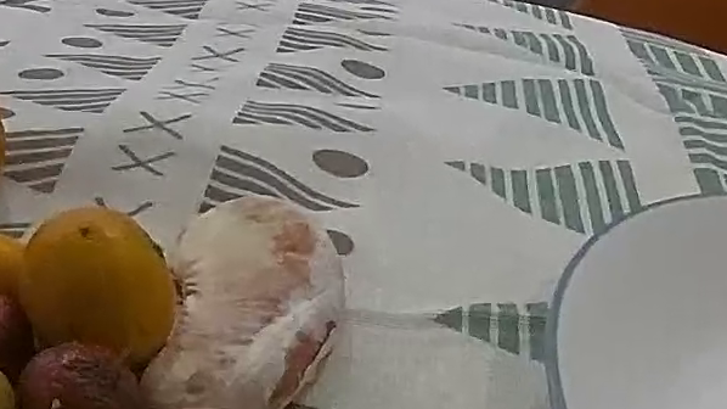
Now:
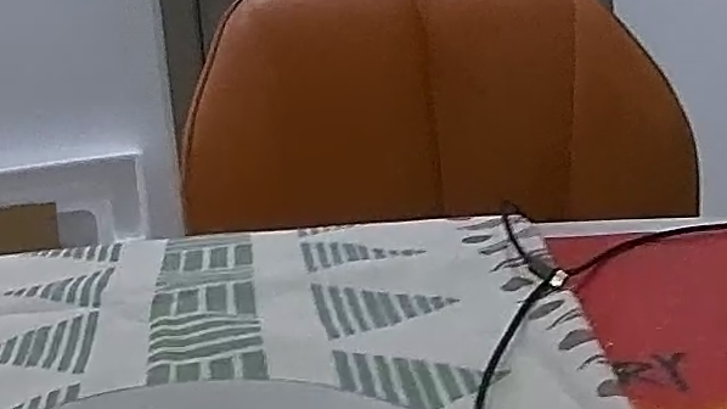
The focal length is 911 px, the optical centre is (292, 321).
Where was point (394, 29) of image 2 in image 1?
out of view
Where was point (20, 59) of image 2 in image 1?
out of view
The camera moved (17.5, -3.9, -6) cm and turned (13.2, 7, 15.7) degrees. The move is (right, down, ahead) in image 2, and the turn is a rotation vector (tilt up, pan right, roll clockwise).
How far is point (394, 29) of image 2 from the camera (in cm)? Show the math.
Same point in image 1: out of view, so can't triangulate
Depth by eye ≈ 83.2 cm
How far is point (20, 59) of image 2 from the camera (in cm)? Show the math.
Same point in image 1: out of view, so can't triangulate
Depth by eye ≈ 170.0 cm
